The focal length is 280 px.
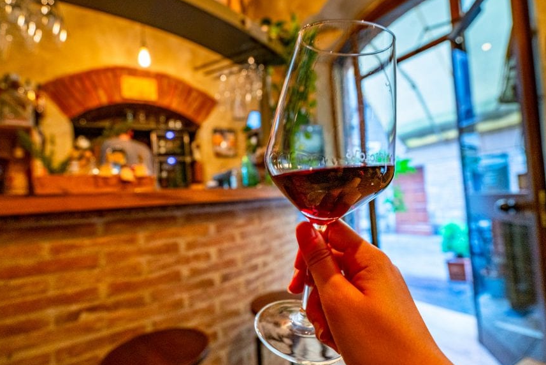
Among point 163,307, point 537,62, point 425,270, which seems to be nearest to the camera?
point 163,307

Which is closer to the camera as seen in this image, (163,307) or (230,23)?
(163,307)

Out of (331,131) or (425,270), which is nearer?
(331,131)

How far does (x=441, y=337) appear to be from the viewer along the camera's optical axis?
221 cm

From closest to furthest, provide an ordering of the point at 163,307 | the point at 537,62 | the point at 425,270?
the point at 163,307
the point at 537,62
the point at 425,270

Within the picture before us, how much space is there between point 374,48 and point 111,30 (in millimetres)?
3555

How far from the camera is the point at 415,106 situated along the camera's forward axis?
5.70 m

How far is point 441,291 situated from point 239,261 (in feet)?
9.67

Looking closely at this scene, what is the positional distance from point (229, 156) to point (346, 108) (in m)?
3.43

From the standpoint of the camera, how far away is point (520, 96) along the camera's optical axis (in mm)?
1525

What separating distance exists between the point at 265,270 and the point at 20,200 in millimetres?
1227

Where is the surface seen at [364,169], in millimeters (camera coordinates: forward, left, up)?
(437, -142, 20)

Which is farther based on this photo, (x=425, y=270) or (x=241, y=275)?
(x=425, y=270)

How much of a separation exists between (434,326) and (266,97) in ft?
7.99

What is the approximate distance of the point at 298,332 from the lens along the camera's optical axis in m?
0.46

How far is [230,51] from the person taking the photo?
93.9 inches

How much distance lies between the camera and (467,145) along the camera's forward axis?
7.11 feet

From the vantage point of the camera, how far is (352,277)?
1.47 ft

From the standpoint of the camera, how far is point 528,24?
1472mm

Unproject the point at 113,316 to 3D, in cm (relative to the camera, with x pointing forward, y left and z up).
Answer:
(111, 65, -55)

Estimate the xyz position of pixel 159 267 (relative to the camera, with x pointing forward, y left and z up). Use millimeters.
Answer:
(1245, 515, -387)

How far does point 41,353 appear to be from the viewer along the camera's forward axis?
3.12ft

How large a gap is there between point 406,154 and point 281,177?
21.6ft
